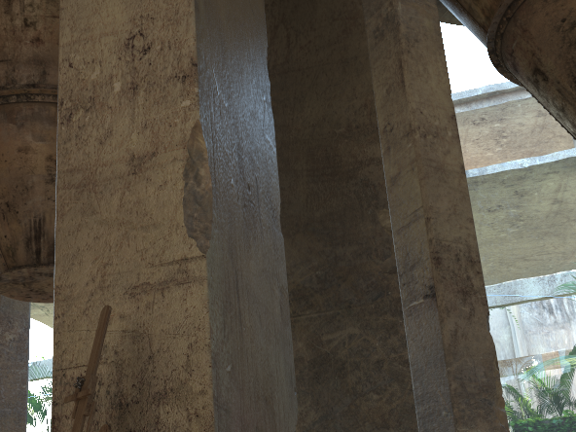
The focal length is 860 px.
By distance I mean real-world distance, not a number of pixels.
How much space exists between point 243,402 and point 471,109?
4371cm

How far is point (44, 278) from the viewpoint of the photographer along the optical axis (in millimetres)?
6736

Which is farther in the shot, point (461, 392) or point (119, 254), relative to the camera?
point (461, 392)

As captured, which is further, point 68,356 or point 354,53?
point 354,53

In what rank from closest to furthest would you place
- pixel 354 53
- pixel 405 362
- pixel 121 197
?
pixel 121 197, pixel 405 362, pixel 354 53

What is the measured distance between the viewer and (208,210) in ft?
10.7

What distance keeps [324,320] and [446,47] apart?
56.7ft

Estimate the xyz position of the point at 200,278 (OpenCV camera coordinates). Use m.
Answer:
(-0.31, 0.23, 3.05)

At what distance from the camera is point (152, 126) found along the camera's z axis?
11.1 ft

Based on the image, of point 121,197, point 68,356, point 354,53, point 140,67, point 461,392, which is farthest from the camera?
point 354,53

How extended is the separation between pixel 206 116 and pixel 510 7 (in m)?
3.41

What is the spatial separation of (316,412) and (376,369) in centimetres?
57

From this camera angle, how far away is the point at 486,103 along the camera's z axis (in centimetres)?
4571

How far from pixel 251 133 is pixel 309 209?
119 inches

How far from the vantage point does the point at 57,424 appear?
118 inches

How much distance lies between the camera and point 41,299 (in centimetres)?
715

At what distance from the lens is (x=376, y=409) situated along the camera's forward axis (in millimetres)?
6369

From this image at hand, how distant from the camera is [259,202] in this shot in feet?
12.9

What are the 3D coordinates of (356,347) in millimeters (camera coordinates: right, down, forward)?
(521, 1004, 6461)

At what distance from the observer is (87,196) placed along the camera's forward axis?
3340 mm

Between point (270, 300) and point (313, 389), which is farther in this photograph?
point (313, 389)

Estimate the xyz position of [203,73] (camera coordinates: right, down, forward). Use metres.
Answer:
(-0.34, -0.57, 3.50)

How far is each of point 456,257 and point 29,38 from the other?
3.88m
